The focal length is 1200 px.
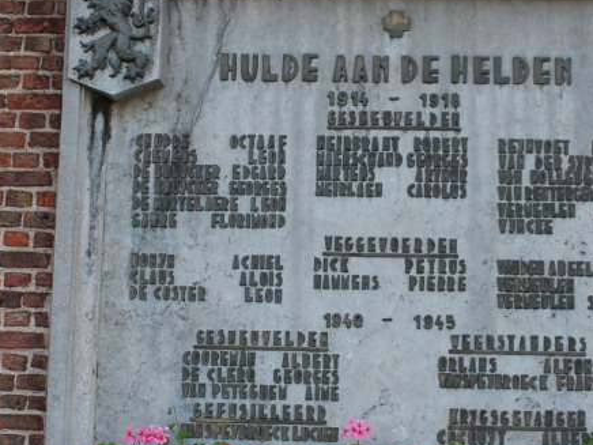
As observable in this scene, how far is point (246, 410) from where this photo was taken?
4773mm

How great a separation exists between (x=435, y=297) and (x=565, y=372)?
593 mm

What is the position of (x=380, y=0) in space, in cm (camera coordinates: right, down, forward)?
(35, -92, 506)

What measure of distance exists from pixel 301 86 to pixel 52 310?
137cm

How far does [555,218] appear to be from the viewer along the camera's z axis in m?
4.83

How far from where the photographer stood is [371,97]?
498 centimetres

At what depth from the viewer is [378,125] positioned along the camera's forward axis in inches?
195

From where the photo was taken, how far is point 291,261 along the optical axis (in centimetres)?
487

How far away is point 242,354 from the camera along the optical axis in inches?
190

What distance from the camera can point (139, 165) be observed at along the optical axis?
4.98 metres

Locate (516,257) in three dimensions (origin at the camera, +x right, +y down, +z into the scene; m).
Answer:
(0.89, 0.14, 4.82)

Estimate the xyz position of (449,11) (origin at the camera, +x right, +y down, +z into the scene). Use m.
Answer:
(0.64, -0.88, 5.04)

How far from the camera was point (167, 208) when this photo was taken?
4.95m

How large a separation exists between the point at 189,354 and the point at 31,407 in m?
0.68

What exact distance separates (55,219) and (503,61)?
6.43 feet

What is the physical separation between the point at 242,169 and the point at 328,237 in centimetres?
45

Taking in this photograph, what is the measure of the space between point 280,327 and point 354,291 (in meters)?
0.33

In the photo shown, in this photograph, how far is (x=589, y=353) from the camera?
4727 mm
